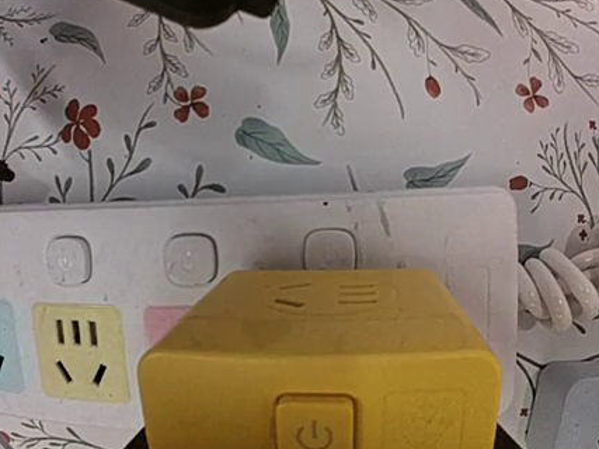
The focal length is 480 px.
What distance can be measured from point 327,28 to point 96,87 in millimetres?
93

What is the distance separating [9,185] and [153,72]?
0.077m

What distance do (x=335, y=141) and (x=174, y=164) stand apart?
6.0 centimetres

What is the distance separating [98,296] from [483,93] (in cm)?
15.5

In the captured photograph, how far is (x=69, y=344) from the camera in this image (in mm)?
144

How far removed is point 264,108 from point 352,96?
1.28 inches

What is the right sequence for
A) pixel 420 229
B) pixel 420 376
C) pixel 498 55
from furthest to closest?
pixel 498 55
pixel 420 229
pixel 420 376

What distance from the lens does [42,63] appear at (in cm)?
17.1

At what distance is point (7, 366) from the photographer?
14.5cm

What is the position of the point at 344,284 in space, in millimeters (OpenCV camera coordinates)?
(10, 14, 111)

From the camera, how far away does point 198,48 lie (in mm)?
170

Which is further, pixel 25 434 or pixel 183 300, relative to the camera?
pixel 25 434

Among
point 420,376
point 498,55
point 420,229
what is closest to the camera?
point 420,376

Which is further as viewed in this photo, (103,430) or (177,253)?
(103,430)

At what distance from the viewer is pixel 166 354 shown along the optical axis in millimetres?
72

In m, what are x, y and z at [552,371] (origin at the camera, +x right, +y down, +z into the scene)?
(0.099, 0.060, 0.166)

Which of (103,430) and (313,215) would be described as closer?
(313,215)

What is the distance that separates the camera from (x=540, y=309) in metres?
0.161

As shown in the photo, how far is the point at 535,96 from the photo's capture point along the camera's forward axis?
6.61 inches

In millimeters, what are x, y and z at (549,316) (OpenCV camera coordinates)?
(92, 35, 160)

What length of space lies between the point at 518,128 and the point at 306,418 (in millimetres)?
145

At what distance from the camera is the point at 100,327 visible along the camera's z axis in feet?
0.471

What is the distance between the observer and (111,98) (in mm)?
171
